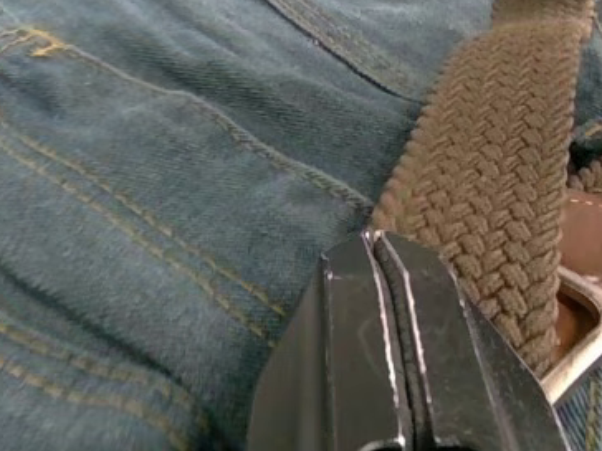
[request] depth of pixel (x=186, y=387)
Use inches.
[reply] 4.2 inches.
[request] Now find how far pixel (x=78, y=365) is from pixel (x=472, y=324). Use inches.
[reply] 2.8 inches.
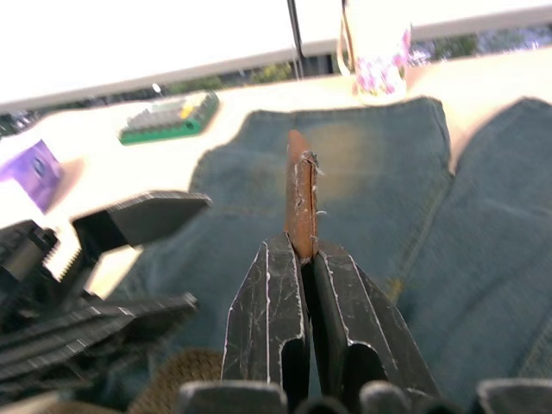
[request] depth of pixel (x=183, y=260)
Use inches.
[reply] 11.5 inches.
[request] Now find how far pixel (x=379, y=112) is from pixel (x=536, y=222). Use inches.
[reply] 8.6 inches.
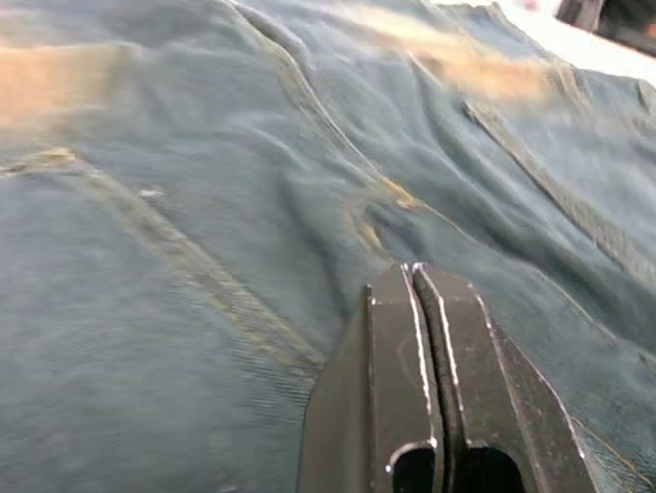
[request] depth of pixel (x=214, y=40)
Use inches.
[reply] 10.2 inches.
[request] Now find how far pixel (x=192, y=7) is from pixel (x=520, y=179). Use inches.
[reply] 7.1 inches.
